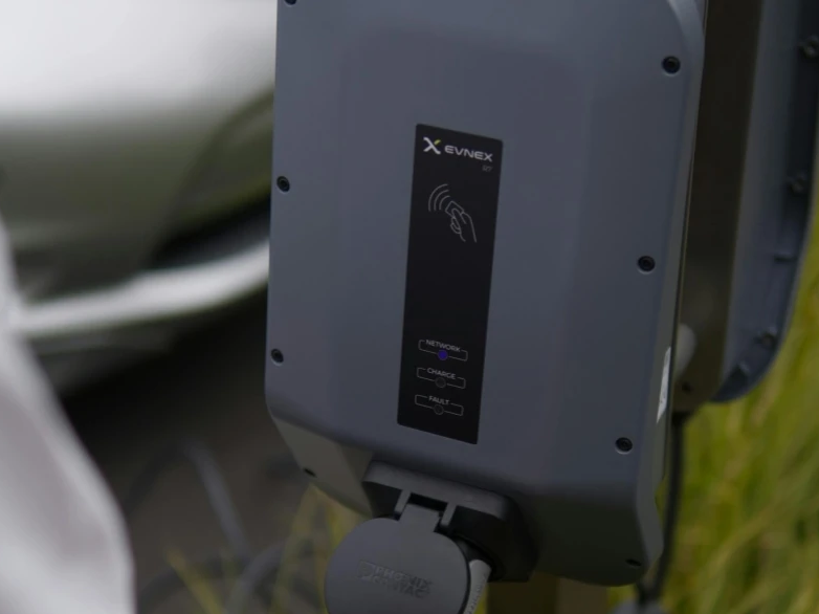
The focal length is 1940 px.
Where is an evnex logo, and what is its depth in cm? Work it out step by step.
Position in the image: (456, 151)
Endpoints: (426, 145), (493, 158)
Apparent span = √((493 − 426)² + (158 − 145)²) = 68 px
Physical span ≈ 3.4 cm
Distance = focal length × physical span / apparent span = 1940 × 3.4 / 68 = 97.0 cm
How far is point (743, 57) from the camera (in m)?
1.065
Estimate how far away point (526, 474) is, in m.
0.983
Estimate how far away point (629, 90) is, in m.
0.913
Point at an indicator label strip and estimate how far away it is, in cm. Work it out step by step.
Position in the image: (447, 282)
Endpoints: (441, 436), (457, 131)
Apparent span = √((457 − 441)² + (436 − 131)²) = 305 px
Physical span ≈ 15.4 cm
Distance = focal length × physical span / apparent span = 1940 × 15.4 / 305 = 98.0 cm
